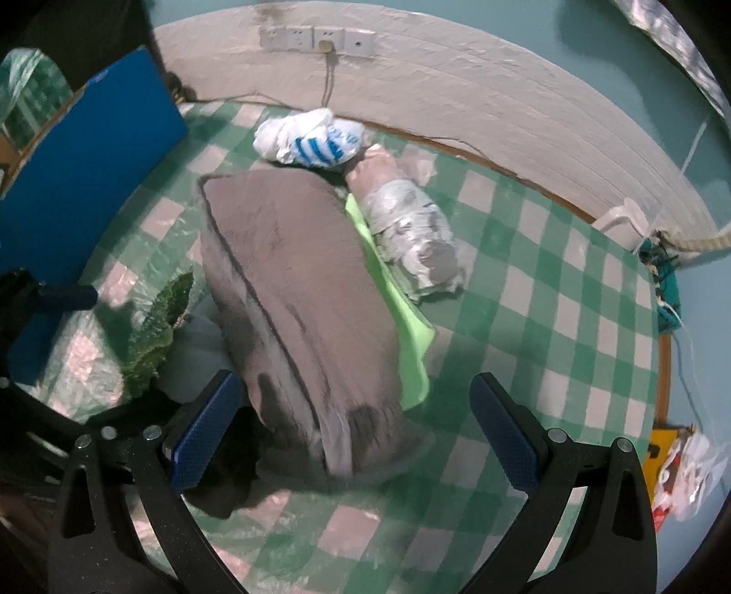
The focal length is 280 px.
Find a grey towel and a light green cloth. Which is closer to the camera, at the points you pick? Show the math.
Grey towel: at (308, 324), depth ≈ 13.9 cm
Light green cloth: at (415, 331), depth ≈ 18.6 cm
Comparison: 13.9 < 18.6
Closer: grey towel
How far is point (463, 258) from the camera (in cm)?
20.3
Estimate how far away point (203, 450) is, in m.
0.07
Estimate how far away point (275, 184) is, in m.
0.17
